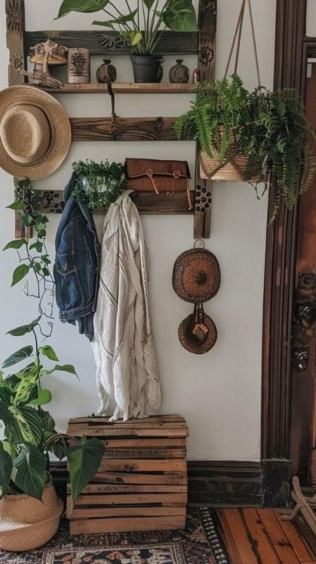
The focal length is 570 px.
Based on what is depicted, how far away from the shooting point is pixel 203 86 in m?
2.36

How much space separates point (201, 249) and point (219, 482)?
1.11m

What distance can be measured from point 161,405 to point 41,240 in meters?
0.94

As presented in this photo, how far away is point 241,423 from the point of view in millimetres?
2728

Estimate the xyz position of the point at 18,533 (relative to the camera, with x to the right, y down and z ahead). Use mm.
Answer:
(-563, 1013, 2280)

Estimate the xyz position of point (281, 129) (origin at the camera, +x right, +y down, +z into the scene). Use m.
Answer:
(0.45, -0.55, 2.11)

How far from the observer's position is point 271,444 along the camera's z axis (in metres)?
2.72

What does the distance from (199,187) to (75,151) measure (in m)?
0.57

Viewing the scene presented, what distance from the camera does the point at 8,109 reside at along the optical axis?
2460 mm

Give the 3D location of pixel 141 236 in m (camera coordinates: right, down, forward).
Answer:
(-0.07, -0.20, 2.54)

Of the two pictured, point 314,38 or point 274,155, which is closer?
point 274,155

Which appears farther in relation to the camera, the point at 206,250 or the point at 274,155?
the point at 206,250

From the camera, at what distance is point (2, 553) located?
7.66 feet

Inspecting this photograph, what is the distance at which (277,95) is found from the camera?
7.04 feet

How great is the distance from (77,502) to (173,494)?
418mm

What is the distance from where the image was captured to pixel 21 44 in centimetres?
244

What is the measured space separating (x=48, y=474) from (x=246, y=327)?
1103mm

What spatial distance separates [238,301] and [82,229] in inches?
31.1

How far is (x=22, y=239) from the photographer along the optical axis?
2.44 meters

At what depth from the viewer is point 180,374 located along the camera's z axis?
2688 mm
